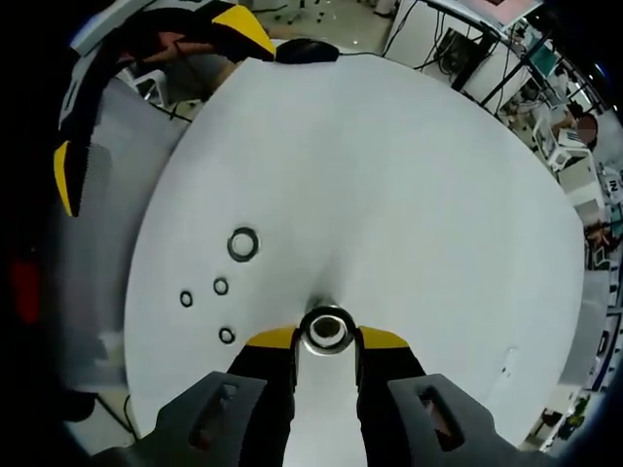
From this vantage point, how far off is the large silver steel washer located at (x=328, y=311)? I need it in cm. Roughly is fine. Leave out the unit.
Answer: 13
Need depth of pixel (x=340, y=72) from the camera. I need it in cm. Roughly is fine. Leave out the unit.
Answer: 25
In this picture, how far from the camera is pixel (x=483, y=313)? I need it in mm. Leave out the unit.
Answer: 196
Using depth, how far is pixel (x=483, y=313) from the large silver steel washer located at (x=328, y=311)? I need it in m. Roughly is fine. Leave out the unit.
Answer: 0.23
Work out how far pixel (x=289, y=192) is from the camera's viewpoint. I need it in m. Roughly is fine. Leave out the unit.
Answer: 0.21
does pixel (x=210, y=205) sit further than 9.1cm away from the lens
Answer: yes
